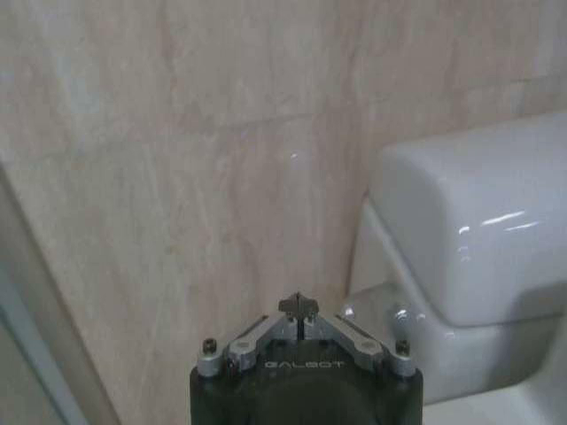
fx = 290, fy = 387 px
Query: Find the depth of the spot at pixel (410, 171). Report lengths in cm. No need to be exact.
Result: about 24 centimeters
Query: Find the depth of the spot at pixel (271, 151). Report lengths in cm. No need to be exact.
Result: about 32 centimeters
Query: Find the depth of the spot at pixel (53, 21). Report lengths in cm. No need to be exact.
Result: about 25 centimeters
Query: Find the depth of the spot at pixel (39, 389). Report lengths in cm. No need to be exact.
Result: about 35 centimeters
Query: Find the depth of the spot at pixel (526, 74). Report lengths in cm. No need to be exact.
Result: about 33 centimeters
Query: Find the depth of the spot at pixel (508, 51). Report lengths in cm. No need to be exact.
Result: about 32 centimeters
